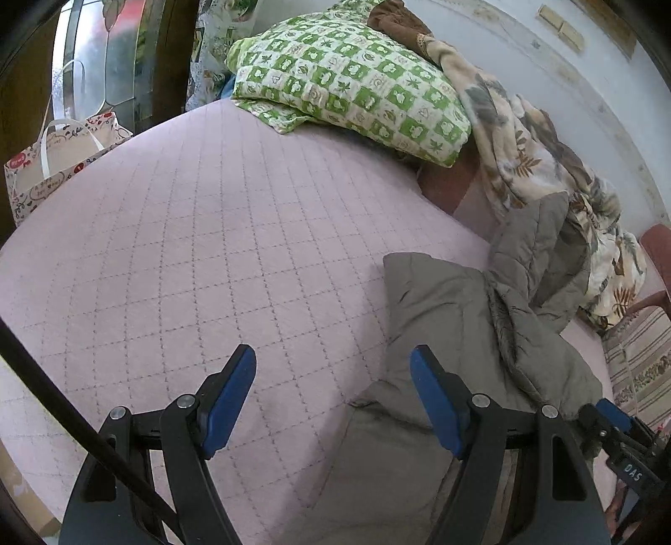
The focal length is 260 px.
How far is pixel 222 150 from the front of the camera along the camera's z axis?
353mm

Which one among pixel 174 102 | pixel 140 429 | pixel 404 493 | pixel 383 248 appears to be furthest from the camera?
pixel 174 102

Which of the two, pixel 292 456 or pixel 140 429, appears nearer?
pixel 140 429

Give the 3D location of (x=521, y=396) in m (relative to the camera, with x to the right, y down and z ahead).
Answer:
(0.175, 0.108, 0.176)

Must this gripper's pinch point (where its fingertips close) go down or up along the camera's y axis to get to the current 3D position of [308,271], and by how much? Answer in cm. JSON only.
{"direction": "up", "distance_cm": 4.5}

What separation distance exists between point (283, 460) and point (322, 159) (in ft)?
1.415

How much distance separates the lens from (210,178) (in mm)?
308

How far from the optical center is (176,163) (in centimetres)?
30.5

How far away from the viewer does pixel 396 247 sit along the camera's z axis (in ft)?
1.155

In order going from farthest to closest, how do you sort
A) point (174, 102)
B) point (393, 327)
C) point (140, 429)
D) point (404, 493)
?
point (174, 102), point (393, 327), point (404, 493), point (140, 429)

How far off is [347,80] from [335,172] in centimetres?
18.0

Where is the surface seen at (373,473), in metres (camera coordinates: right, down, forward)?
(0.027, 0.132, 0.139)

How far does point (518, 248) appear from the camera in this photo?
304 millimetres

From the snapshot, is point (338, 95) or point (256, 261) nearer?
point (256, 261)

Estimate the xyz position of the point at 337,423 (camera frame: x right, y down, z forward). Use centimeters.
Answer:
(0.3, 11.7, 18.8)

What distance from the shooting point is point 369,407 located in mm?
180

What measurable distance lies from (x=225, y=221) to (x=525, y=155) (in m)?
0.614

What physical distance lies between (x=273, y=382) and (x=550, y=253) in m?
0.423

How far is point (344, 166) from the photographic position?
0.425 metres

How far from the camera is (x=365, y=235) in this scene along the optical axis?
34.1 centimetres

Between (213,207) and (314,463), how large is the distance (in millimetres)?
287

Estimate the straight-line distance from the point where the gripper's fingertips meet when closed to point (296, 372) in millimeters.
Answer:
89

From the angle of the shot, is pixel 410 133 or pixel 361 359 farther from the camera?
pixel 410 133

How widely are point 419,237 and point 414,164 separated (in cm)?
25.0

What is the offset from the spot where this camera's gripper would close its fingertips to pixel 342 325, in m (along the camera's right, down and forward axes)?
(0.008, 0.009, 0.116)

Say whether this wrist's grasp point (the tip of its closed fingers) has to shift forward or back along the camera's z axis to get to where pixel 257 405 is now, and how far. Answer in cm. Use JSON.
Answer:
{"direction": "forward", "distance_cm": 4.4}

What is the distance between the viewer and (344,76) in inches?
13.90
